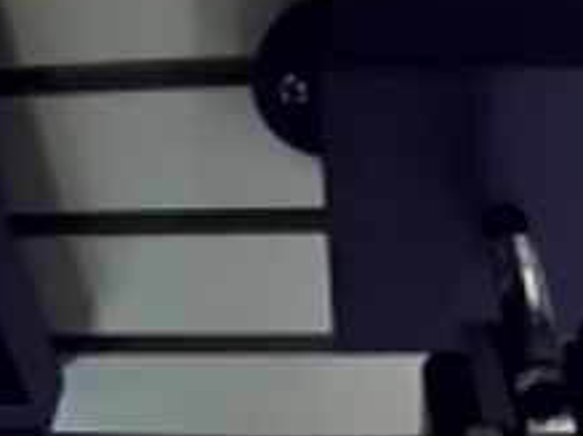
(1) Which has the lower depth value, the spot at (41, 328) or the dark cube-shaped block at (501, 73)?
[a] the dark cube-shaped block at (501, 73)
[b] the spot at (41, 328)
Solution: a
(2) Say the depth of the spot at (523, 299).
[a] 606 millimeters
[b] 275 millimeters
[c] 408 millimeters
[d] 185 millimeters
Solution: d
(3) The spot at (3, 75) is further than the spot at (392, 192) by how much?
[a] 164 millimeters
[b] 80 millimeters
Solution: b
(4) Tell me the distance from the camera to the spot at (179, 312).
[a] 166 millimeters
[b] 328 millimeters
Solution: b
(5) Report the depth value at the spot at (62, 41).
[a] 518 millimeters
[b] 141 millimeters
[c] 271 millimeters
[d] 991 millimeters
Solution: c
